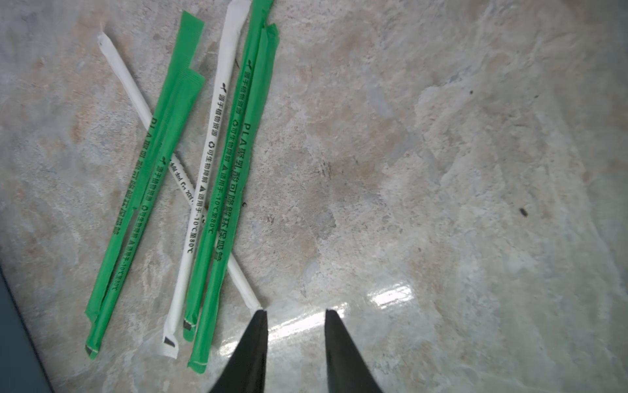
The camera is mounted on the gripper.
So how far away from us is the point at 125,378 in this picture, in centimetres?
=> 18.9
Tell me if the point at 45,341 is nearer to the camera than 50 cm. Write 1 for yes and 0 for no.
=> 1
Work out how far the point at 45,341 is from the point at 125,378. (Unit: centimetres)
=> 8.6
